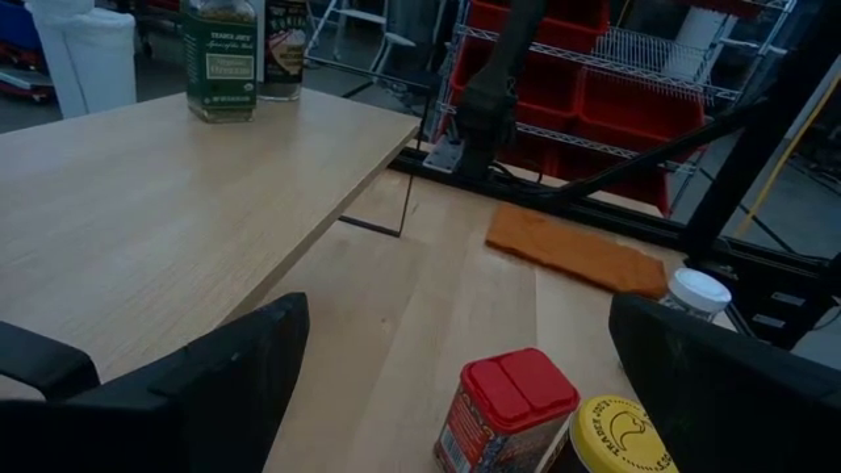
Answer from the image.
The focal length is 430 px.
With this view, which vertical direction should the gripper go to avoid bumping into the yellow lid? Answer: up
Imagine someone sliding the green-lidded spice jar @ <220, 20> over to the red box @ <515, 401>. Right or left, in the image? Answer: right
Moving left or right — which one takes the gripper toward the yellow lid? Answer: right
